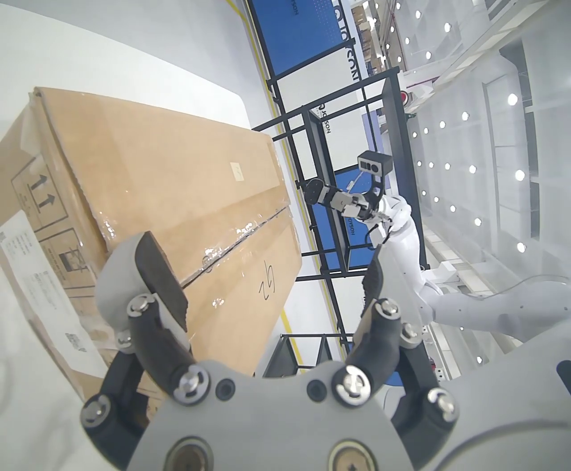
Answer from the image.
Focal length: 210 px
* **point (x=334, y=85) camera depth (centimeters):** 258
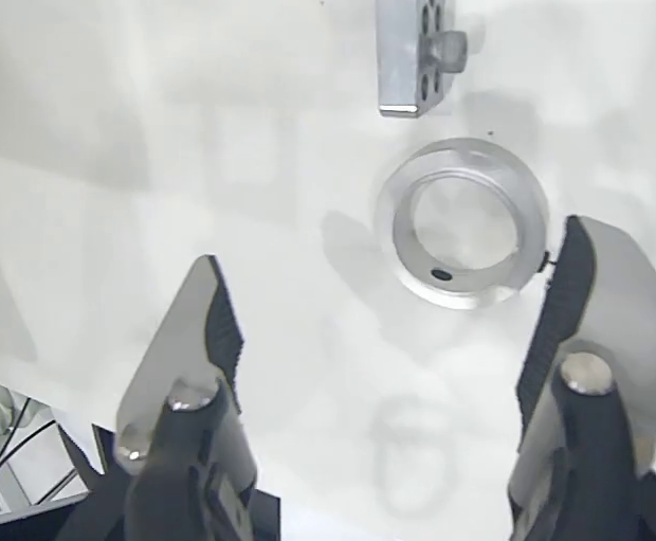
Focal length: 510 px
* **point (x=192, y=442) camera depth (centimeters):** 8
